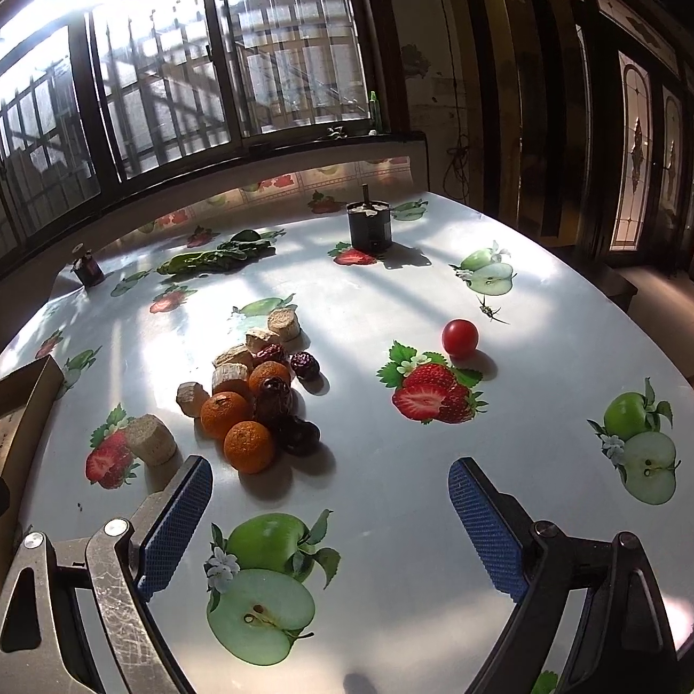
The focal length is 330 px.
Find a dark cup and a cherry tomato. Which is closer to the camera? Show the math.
Dark cup: at (369, 227), depth ≈ 39.6 cm
Cherry tomato: at (460, 338), depth ≈ 23.4 cm
Compare the depths: 23.4 < 39.6
Closer to the camera: cherry tomato
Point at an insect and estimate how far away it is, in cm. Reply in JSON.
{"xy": [489, 313], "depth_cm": 28.3}
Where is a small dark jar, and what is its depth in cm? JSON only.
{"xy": [87, 270], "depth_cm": 56.2}
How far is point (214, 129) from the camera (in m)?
1.05
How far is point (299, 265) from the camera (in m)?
0.42
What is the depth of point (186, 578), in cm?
14.8
